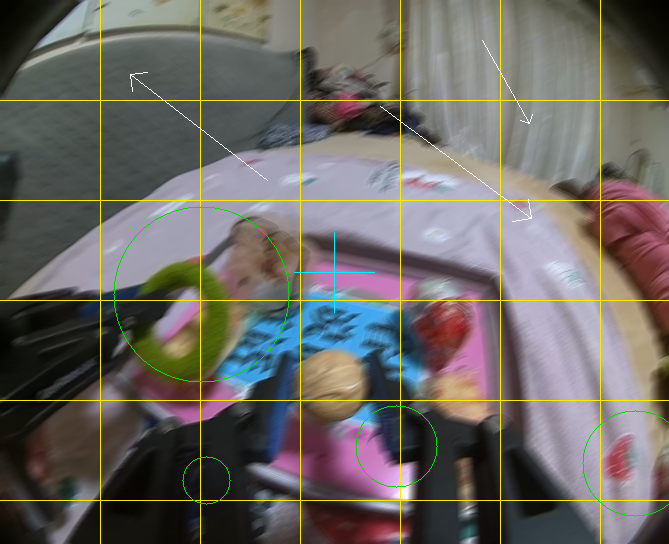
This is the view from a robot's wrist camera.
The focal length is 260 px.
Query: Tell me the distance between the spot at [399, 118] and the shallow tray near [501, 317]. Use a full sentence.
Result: Between the spot at [399, 118] and the shallow tray near [501, 317], the distance is 166.5 centimeters.
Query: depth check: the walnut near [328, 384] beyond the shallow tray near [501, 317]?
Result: No.
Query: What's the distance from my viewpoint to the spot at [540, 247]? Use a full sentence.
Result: Seen from the camera, the spot at [540, 247] lies at a depth of 32.8 centimeters.
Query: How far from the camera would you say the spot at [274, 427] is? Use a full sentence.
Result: From the viewpoint of this photo, the spot at [274, 427] is 7.0 centimeters away.
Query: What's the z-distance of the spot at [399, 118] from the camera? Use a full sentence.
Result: In this image, the depth of the spot at [399, 118] is roughly 135.7 centimeters.
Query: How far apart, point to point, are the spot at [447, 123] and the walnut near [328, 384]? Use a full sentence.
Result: A string stretched from the spot at [447, 123] to the walnut near [328, 384] would measure 233.7 centimeters.
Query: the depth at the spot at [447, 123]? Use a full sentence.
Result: From the viewpoint of this photo, the spot at [447, 123] is 165.2 centimeters away.
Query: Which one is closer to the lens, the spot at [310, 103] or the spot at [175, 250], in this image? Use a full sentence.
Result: In this photo, of the spot at [310, 103] and the spot at [175, 250], the one closer to the camera is the spot at [175, 250].
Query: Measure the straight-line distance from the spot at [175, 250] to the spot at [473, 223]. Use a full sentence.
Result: Going straight from the spot at [175, 250] to the spot at [473, 223] covers 45.2 centimeters.
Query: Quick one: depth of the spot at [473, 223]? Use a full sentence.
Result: From the lens, the spot at [473, 223] is about 36.2 centimeters away.
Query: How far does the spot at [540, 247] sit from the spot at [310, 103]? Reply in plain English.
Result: Straight-line distance, the spot at [310, 103] to the spot at [540, 247]: 154.3 centimeters.
